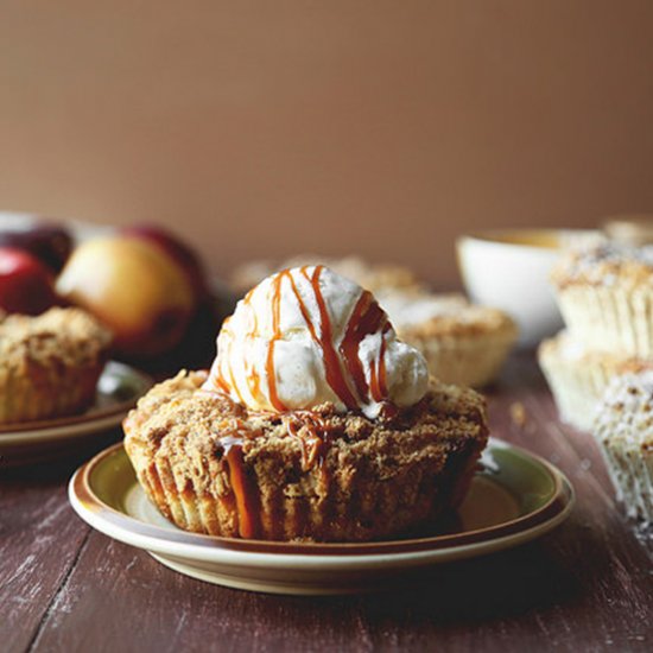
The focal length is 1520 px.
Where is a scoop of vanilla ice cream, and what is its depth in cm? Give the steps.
Position in the image: (314, 347)
Opposite edges: (219, 335), (425, 363)
Apparent size = √((425 − 219)² + (363 − 335)²) = 208 px
Actual size ≈ 6.8 cm
Distance from the camera = focal length × actual size / apparent size = 1520 × 6.8 / 208 = 49.7 cm
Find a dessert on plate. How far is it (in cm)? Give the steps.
Position in the image: (306, 423)
Opposite edges: (125, 430), (485, 412)
Apparent size = √((485 − 125)² + (430 − 412)²) = 360 px
Actual size ≈ 11.6 cm
Distance from the camera = focal length × actual size / apparent size = 1520 × 11.6 / 360 = 49.0 cm
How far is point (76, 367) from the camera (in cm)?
63.9
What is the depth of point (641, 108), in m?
1.100
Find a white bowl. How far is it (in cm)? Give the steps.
Position in the image: (519, 273)
Opposite edges: (458, 239), (562, 319)
Apparent size = √((562 − 458)² + (319 − 239)²) = 131 px
Actual size ≈ 7.7 cm
Distance from the camera = focal length × actual size / apparent size = 1520 × 7.7 / 131 = 89.3 cm
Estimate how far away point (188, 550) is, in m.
0.451
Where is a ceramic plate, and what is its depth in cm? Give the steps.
Position in the image: (329, 568)
Opposite edges: (87, 521), (564, 518)
Apparent size = √((564 − 87)² + (521 − 518)²) = 477 px
Actual size ≈ 14.6 cm
Distance from the camera = focal length × actual size / apparent size = 1520 × 14.6 / 477 = 46.5 cm
